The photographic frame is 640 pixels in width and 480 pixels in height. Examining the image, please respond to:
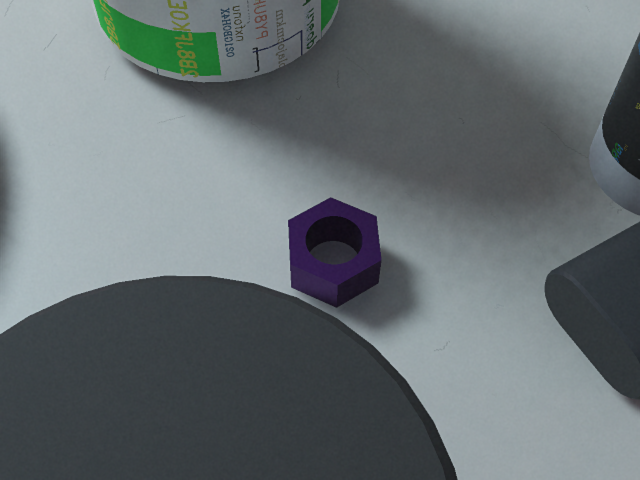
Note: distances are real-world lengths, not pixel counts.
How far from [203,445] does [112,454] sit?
1.2cm

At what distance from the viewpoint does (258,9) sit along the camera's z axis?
0.26m

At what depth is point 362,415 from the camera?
11.7 cm

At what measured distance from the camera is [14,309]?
242 millimetres

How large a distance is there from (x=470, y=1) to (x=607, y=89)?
0.199 feet

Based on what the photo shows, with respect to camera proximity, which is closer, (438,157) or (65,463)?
(65,463)

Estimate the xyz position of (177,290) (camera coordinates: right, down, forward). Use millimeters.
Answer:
(-22, 8, 127)

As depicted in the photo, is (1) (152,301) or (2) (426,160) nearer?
(1) (152,301)

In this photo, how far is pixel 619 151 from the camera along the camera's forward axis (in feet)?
0.82

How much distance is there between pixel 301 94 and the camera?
28.7cm

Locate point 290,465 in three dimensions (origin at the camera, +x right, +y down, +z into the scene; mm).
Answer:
(-4, 30, 113)

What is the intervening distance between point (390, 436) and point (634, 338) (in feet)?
0.39

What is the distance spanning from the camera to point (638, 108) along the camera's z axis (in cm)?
23.4

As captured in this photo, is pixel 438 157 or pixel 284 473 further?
pixel 438 157

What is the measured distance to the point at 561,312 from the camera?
235 millimetres

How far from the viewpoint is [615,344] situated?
21.8 cm
